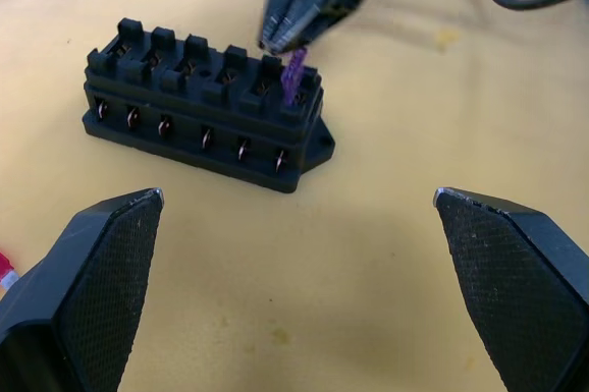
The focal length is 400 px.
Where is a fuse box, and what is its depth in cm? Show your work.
Position in the image: (203, 113)
Opposite edges: (85, 70), (332, 140)
Size in the image = sqrt((332 - 85)^2 + (140 - 70)^2) = 257 px
Actual size: about 10.4 cm
Distance from the camera = focal length * actual size / size in the image = 400 * 10.4 / 257 = 16.2 cm
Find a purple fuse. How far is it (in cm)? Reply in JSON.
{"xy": [293, 78], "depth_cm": 15.1}
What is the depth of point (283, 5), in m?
0.152
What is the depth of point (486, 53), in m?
0.226
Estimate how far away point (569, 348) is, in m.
0.061
